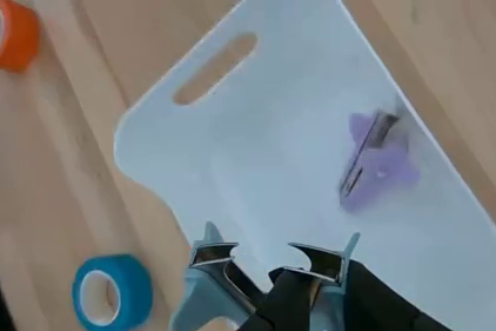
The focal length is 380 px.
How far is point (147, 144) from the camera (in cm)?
21.2
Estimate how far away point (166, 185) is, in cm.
22.5
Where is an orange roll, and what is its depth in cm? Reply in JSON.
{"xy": [2, 22], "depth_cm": 33.1}
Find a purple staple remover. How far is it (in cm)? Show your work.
Location: (381, 169)
Endpoints: (379, 111), (379, 193)
Apparent span = 193 - 111 = 82 px
True span ≈ 4.8 cm
Distance from the camera = focal length · true span / apparent span = 380 · 4.8 / 82 = 22.2 cm
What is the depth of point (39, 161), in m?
0.350
